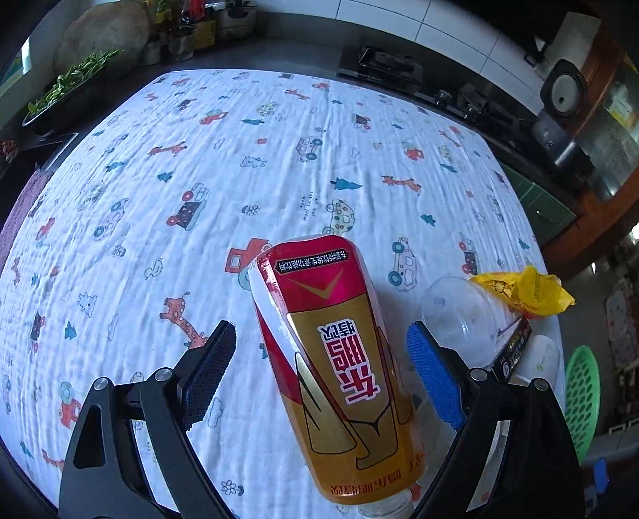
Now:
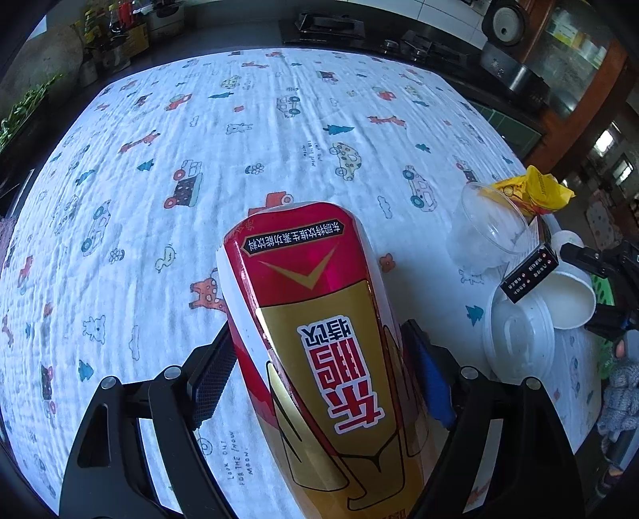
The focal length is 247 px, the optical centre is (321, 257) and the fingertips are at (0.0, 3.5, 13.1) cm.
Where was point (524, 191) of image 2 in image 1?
[514, 292]
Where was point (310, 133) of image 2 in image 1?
[316, 183]
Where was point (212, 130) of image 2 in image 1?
[230, 158]
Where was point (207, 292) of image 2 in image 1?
[176, 309]
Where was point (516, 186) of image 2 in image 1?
[509, 284]
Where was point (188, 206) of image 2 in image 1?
[184, 229]
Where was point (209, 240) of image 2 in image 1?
[190, 265]
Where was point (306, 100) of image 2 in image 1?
[328, 145]
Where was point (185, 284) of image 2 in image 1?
[162, 296]
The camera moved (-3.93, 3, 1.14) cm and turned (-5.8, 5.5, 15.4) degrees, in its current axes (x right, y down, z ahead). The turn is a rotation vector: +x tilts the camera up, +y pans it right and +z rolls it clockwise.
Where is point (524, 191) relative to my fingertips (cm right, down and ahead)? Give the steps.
Match in image 1: (514, 292)
Lens distortion: too large to triangulate
Depth ≈ 15.8 cm
Right of the camera ≈ 18.1 cm
Down from the camera ≈ -5.9 cm
From the fingertips = (right, down, depth) − fingertips = (18.1, -5.9, 15.8) − (0.0, 3.5, 13.1) = (18.1, -9.4, 2.7) cm
Between the fingers? no
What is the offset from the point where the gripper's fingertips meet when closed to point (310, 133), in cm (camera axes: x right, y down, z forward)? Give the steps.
Match in image 1: (316, 183)
Lens distortion: small
With the camera's turn undone = (316, 183) rotated by (5.8, -5.5, -15.4) degrees = (268, 162)
Parallax in x = 268 − 310 = -42 px
Pixels from centre = 268 − 321 = -53 px
Depth = (focal length × move right − pixels from centre × move ahead) ÷ parallax = (247 × (-3.93) − (-53) × 1.14) ÷ (-42) = (-970.71 − (-60.42)) ÷ (-42) = -910.29 ÷ (-42) = 21.7 cm
Right of the camera ≈ -1.1 cm
Down from the camera ≈ -12.0 cm
From the fingertips = (right, down, depth) − fingertips = (-1.1, -12.0, 21.7) − (0.0, 3.5, 13.1) = (-1.1, -15.5, 8.6) cm
Between the fingers? no
